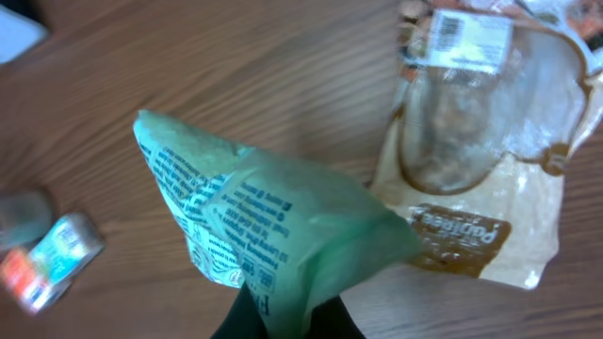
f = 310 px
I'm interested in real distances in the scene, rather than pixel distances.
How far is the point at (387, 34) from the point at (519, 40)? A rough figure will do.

Around 92 mm

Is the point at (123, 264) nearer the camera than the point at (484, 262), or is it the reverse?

The point at (484, 262)

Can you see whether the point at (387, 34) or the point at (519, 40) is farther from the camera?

The point at (387, 34)

